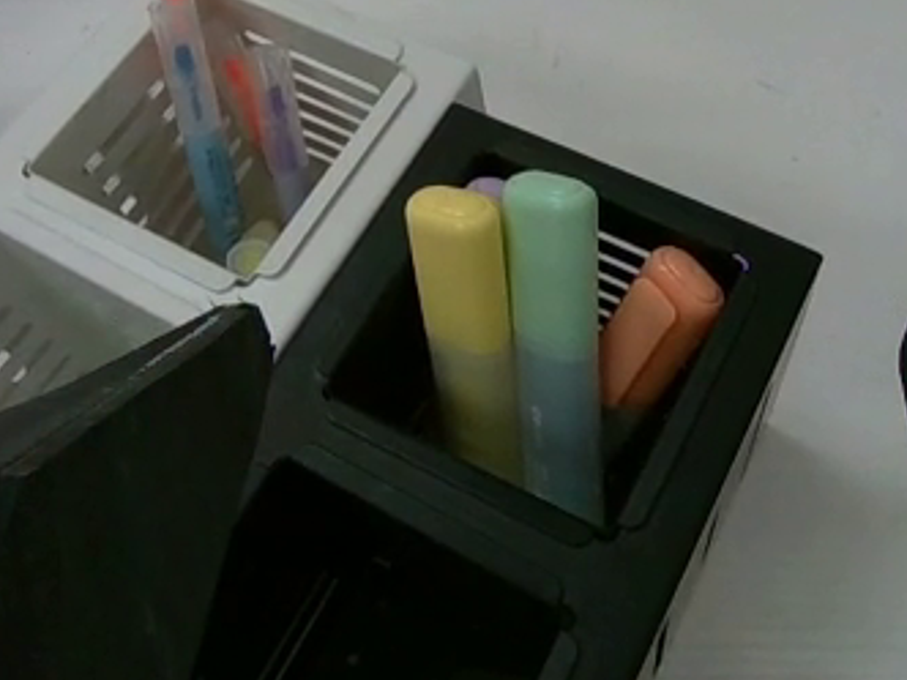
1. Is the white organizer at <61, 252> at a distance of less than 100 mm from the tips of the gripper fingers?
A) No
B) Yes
A
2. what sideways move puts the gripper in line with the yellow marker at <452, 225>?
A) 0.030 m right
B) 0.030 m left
B
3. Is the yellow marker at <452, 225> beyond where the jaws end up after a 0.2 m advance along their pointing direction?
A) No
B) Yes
A
